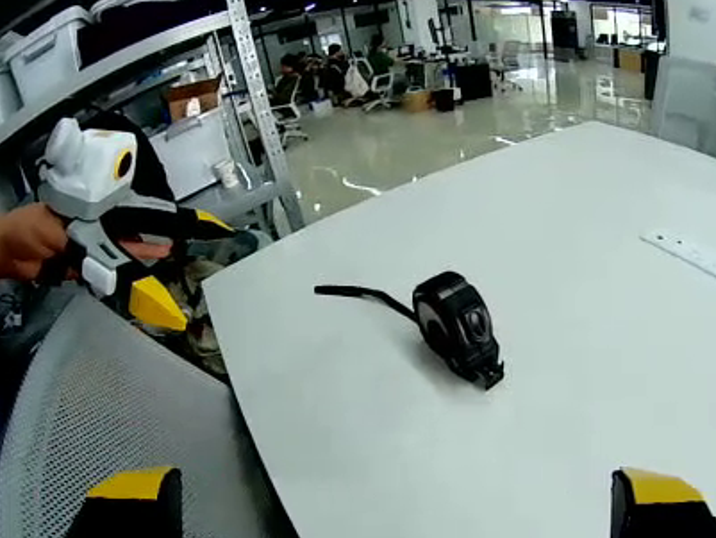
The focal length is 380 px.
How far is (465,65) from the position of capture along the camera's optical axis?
14.615 feet

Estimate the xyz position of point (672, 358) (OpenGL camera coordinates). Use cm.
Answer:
(31.9, -8.6, -28.0)

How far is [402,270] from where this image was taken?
51.2 cm

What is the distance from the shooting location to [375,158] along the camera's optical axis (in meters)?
3.435

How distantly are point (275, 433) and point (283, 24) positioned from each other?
266.17 inches

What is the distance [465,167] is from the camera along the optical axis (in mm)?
774

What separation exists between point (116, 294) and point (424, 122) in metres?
4.343

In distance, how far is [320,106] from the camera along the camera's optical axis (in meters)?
5.543

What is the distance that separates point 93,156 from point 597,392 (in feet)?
1.569

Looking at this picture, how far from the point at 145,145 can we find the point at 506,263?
1098 millimetres

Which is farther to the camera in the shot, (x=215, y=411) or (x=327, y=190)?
(x=327, y=190)

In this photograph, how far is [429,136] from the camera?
12.057ft

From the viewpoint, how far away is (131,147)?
26.7 centimetres

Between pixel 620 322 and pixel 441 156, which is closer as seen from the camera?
pixel 620 322

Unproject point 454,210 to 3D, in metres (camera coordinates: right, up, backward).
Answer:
(0.162, 0.102, -0.624)

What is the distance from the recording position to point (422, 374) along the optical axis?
1.175ft

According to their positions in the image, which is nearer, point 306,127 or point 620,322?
point 620,322

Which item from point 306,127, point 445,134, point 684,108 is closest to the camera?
point 684,108

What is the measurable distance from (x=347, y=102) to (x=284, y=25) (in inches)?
77.10

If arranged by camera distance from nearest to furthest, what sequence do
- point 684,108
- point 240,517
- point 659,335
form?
point 240,517 < point 659,335 < point 684,108

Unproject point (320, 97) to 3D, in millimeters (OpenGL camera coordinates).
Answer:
(-630, 2747, -5617)

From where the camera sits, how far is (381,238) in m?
0.597

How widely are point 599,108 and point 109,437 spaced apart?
205.35 inches
